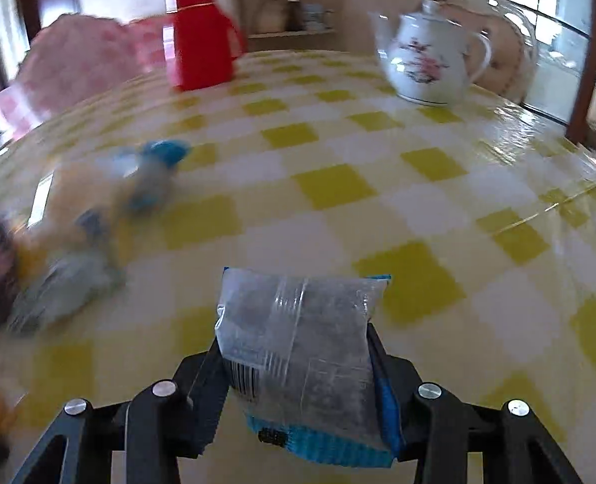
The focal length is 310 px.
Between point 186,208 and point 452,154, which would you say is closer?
point 186,208

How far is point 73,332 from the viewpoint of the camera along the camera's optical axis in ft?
0.502

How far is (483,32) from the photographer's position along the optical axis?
30.22 inches

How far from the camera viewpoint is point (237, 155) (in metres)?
0.298

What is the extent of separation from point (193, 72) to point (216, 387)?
0.579 metres

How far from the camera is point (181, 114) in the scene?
0.412 meters

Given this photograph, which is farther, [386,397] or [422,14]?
[422,14]

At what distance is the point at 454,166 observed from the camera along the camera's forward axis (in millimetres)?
273

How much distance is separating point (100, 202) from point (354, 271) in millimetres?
177

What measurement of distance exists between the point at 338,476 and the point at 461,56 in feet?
1.601

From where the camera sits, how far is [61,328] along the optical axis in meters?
0.155

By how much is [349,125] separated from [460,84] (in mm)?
199

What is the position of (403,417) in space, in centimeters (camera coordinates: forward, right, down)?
(6.5, 2.7, 4.4)

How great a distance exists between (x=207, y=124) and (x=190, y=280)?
263 millimetres

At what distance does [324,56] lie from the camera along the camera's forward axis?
681mm

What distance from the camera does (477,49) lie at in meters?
0.799

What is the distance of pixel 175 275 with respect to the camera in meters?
0.187

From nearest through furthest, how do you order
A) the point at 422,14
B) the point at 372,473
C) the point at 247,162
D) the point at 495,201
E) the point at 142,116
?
the point at 372,473 → the point at 495,201 → the point at 247,162 → the point at 422,14 → the point at 142,116

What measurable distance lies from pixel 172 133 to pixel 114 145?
90 millimetres

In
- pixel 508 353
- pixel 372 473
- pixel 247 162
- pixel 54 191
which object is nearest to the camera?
pixel 372 473

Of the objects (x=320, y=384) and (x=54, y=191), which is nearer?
(x=320, y=384)

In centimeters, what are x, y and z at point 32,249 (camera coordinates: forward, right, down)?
(16.2, -19.3, 0.3)

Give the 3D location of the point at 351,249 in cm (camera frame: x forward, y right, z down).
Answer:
(19.7, 3.5, 0.4)
